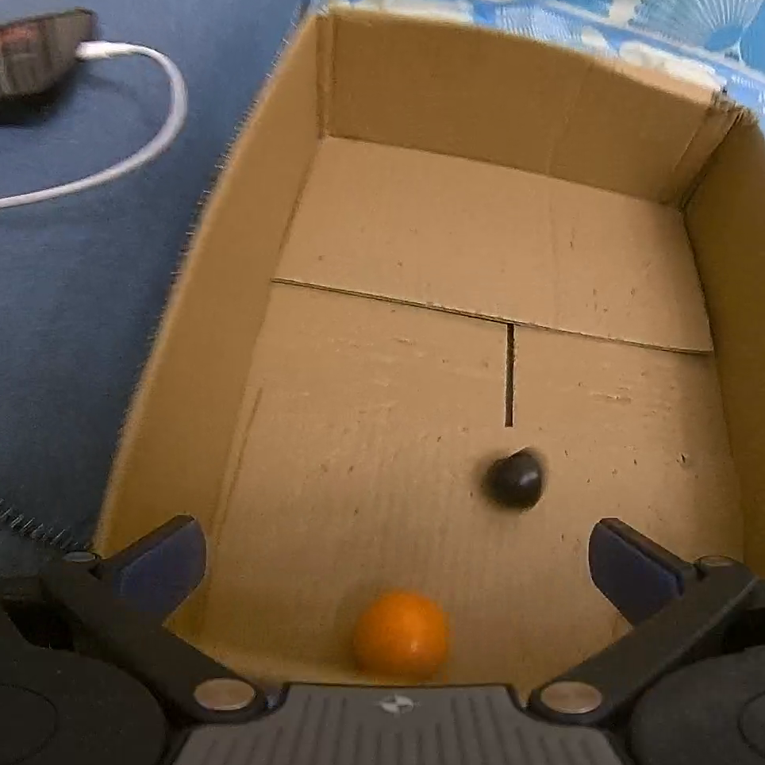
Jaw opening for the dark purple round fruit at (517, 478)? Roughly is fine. My estimate is 3cm.
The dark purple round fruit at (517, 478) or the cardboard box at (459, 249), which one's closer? The dark purple round fruit sits closer.
